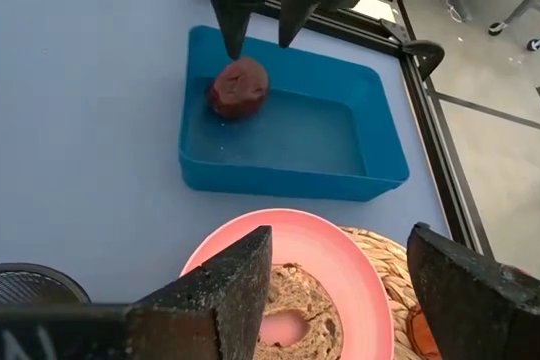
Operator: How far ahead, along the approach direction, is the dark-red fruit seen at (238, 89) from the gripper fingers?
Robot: around 276 mm
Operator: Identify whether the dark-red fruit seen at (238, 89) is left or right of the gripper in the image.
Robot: left
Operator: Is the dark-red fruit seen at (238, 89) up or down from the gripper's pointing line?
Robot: up
